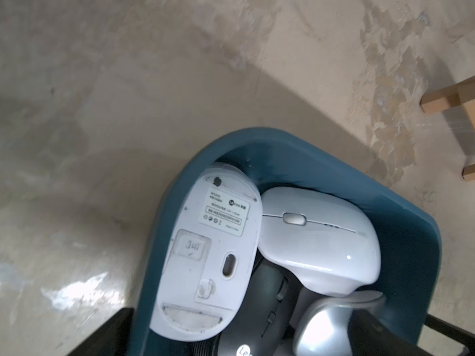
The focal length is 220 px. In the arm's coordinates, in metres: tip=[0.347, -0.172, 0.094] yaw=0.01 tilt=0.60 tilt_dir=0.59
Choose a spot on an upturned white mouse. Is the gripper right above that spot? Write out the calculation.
Upturned white mouse: at (210, 254)
Spot straight below the gripper: (221, 288)
Error right in the image ≈ -0.004 m
Error up in the image ≈ 0.017 m
Image right, in the arm's axes = (cos(yaw), sin(yaw)) = (cos(0.01), sin(0.01)) = (1.000, 0.010)
Image up, in the arm's axes = (-sin(yaw), cos(yaw)) = (-0.010, 1.000)
Move = error right × image right + error up × image up = -0.004 × (1.000, 0.010) + 0.017 × (-0.010, 1.000) = (-0.004, 0.017) m
Target = tip + move = (0.347, -0.172) + (-0.004, 0.017) = (0.343, -0.155) m
Length of the move = √((-0.004)² + 0.017²) = 0.017 m
Lined up (within 0.02 m)? 0.017 < 0.02, so yes
